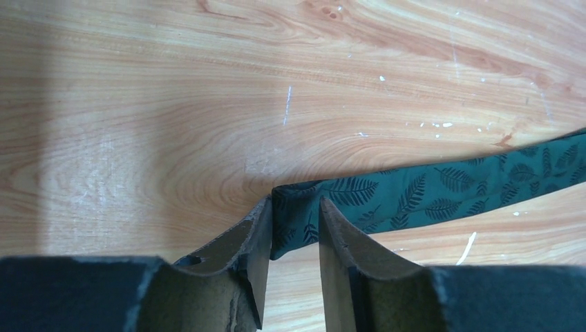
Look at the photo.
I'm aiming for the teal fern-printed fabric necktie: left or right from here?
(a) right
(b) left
a
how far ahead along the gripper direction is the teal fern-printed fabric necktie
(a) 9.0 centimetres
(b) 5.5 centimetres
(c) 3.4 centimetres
c
